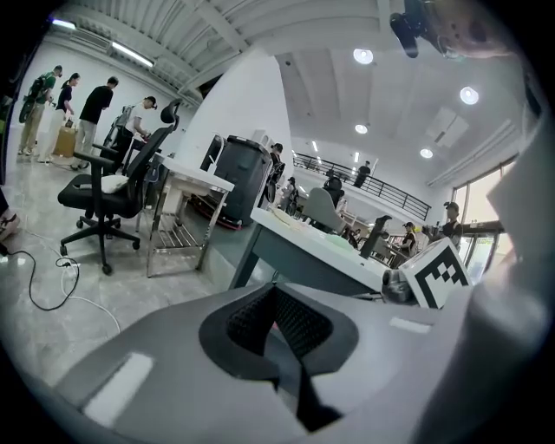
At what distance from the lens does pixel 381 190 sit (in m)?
4.910

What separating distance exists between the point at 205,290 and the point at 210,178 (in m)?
0.813

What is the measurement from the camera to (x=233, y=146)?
1.381m

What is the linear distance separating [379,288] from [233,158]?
157.7 cm

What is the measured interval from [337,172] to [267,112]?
15.946 ft

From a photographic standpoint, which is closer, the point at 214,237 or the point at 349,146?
the point at 214,237

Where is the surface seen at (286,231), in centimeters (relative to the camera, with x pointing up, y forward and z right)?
(-3.0, 28.6, 3.1)

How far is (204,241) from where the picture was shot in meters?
0.983

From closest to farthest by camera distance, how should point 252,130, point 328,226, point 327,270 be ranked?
point 327,270 < point 328,226 < point 252,130

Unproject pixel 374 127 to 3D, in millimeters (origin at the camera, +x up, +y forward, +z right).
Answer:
(4218, 4429, 4729)

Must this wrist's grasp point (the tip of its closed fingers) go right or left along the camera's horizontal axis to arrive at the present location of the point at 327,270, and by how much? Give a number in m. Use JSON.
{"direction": "right", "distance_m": 0.104}

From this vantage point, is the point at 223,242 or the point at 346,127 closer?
the point at 223,242

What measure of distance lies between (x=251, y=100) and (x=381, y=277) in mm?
3104

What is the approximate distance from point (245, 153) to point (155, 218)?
111.2 cm

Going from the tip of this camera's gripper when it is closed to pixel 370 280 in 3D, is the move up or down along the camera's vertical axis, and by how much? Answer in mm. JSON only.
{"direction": "down", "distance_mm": 62}

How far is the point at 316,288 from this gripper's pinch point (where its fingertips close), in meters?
0.189

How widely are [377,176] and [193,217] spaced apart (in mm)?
7543

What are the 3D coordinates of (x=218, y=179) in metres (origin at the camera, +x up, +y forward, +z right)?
(0.307, 0.953, -0.413)

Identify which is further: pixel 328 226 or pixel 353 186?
pixel 353 186

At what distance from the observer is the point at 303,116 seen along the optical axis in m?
5.983

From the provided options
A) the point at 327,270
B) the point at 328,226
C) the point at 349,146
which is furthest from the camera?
the point at 349,146

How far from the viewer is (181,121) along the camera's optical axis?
9.975ft

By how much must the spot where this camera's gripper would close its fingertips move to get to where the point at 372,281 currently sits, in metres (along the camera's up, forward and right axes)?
(-0.063, 0.084, 0.178)

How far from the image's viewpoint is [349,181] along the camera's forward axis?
5817mm

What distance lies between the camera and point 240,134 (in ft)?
7.618

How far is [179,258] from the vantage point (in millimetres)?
1005

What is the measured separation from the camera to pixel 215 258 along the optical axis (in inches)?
37.22
